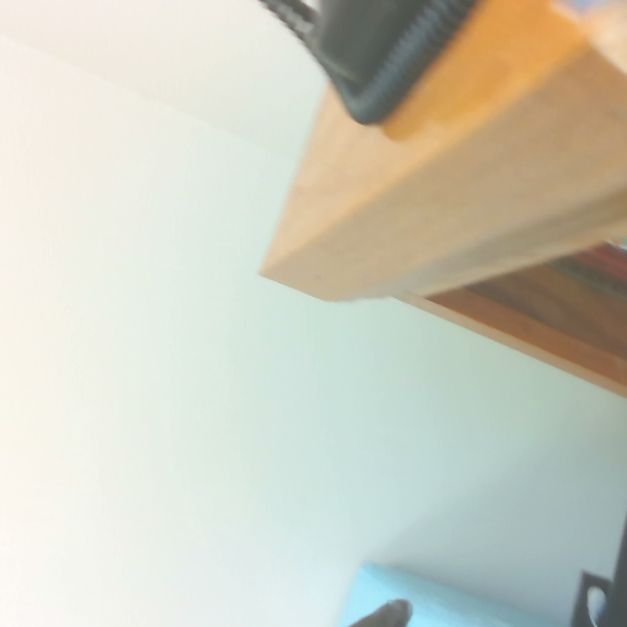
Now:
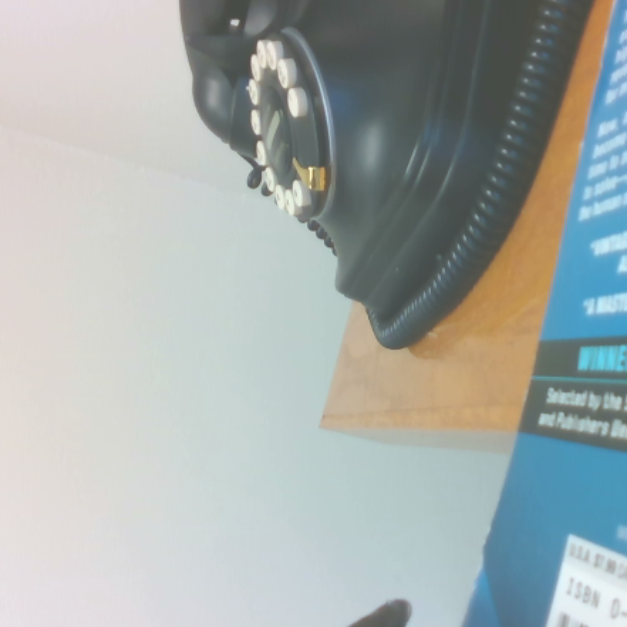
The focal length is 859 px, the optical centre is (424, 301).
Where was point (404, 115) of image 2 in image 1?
out of view
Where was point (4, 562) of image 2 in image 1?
out of view
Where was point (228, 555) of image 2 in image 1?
[116, 476]
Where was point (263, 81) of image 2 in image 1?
out of view
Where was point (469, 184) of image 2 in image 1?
out of view
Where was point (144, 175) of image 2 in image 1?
[69, 72]
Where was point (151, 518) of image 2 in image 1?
[37, 428]
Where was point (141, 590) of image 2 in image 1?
[17, 502]
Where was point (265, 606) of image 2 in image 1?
[149, 532]
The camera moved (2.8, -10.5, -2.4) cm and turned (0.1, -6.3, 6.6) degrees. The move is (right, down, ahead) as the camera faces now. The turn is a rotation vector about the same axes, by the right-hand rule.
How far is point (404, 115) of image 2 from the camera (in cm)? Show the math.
Same point in image 1: out of view, so can't triangulate
Depth by eye ≈ 33.7 cm
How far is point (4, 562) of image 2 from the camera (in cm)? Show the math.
Same point in image 1: out of view, so can't triangulate
Depth by eye ≈ 144.8 cm
